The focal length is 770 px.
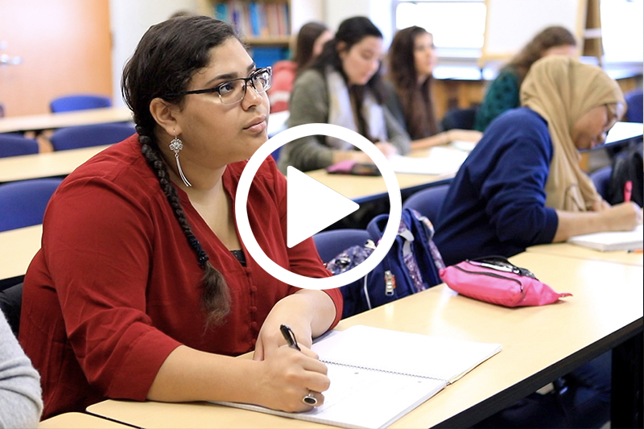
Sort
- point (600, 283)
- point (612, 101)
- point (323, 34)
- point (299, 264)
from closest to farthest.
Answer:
point (299, 264)
point (600, 283)
point (612, 101)
point (323, 34)

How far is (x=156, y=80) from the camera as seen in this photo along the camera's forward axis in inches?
52.9

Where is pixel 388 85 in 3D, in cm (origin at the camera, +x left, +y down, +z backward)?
(-38, -74, -445)

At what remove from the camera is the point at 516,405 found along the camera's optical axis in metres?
1.99

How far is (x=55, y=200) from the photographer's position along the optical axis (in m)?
1.31

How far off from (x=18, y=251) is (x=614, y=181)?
2328 mm

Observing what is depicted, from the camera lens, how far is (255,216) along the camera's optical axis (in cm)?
152

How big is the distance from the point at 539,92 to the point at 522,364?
1.32 meters

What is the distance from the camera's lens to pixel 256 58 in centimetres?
721

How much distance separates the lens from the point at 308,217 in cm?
144

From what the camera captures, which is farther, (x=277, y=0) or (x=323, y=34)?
(x=277, y=0)

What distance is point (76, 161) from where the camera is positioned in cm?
362

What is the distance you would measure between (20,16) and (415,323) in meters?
5.96

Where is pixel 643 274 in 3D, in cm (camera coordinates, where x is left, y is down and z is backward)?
(-87, 16, -208)

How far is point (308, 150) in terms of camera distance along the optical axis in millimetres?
3438

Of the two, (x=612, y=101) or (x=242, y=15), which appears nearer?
(x=612, y=101)

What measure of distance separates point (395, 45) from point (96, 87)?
3585 mm

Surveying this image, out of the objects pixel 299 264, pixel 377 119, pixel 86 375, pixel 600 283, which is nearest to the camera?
pixel 86 375

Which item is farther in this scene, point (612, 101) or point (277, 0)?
point (277, 0)

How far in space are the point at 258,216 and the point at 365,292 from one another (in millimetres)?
543

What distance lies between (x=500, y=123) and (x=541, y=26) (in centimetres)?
407

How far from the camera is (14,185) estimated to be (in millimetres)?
2463

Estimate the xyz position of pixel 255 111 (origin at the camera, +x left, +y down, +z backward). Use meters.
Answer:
(0.11, -0.17, -1.29)
